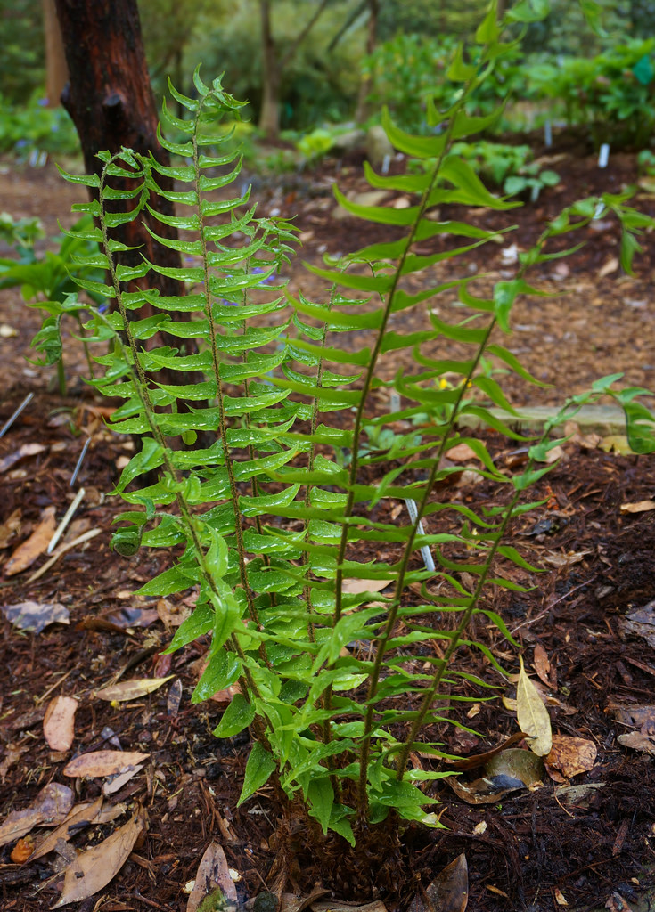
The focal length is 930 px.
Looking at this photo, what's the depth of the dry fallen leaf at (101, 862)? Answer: 69.6 centimetres
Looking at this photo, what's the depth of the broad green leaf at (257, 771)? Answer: 63.9 centimetres
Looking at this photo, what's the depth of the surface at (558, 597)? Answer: 84.1 centimetres
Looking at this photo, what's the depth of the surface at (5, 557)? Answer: 103.2 centimetres
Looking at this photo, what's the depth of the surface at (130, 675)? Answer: 85.3 centimetres
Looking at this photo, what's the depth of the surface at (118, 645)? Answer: 89.2 centimetres
